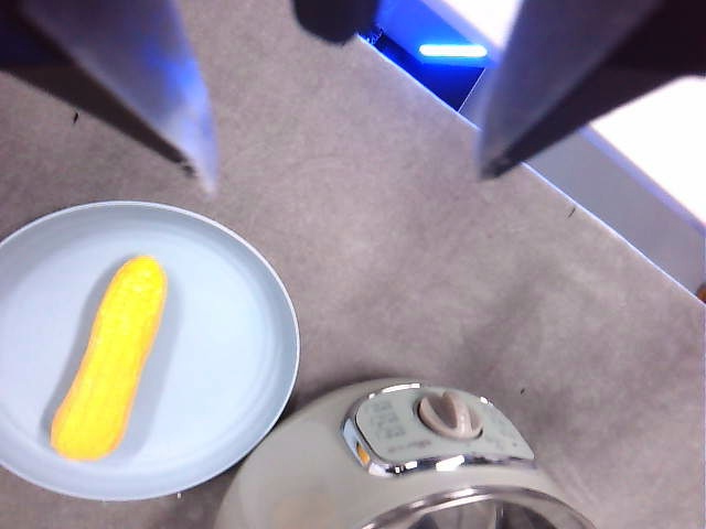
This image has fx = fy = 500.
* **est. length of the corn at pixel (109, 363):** 13.1 centimetres
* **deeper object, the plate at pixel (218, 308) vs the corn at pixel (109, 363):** the plate
